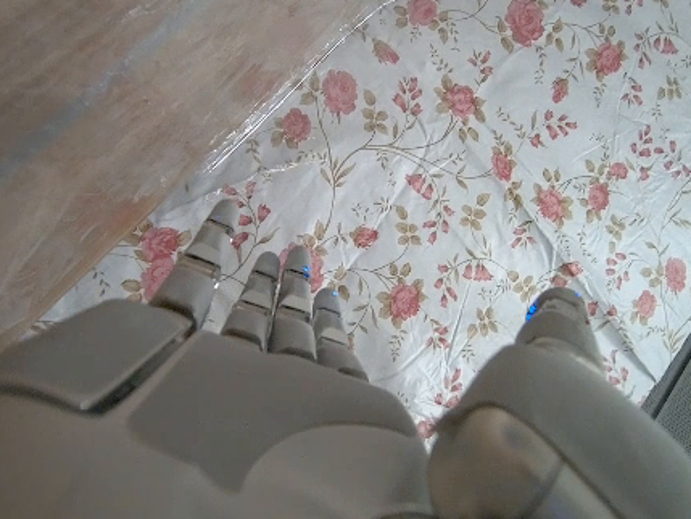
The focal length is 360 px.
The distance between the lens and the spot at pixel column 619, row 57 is 0.723 m.
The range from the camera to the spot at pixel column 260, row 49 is 0.380 m.
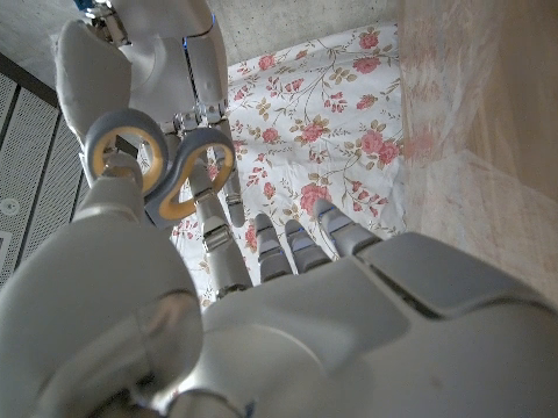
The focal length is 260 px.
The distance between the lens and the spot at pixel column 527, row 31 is 0.232 m.
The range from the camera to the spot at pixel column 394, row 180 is 0.684 m.
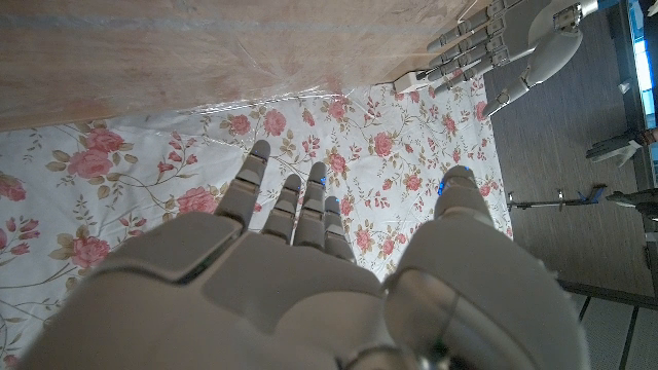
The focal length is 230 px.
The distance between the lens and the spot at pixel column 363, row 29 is 0.427 m.
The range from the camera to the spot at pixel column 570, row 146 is 1.477 m.
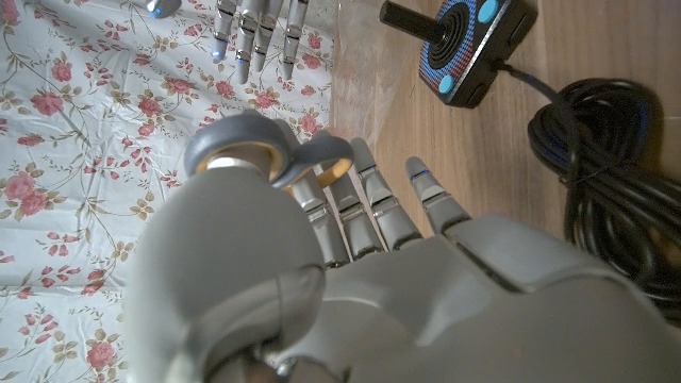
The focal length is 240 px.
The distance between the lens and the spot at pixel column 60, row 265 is 0.569 m.
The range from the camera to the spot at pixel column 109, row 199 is 0.614 m.
